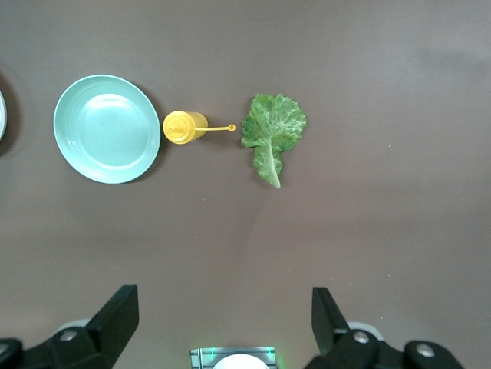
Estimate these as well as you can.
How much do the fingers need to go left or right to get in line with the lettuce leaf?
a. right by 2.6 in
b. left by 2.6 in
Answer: a
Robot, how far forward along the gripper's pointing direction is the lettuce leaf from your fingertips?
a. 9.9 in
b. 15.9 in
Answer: b
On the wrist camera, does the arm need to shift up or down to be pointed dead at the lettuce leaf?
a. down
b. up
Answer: b
